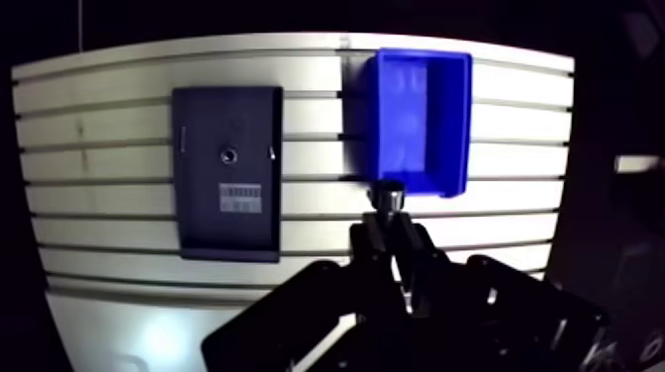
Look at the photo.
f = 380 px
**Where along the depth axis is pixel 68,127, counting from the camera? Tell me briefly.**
The estimated depth of pixel 68,127 from the camera is 0.422m.

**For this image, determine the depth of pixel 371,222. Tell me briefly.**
Seen from the camera, pixel 371,222 lies at a depth of 0.166m.

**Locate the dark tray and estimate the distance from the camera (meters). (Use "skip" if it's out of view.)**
202,213, 0.456m

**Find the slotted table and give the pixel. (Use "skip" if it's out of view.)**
99,238

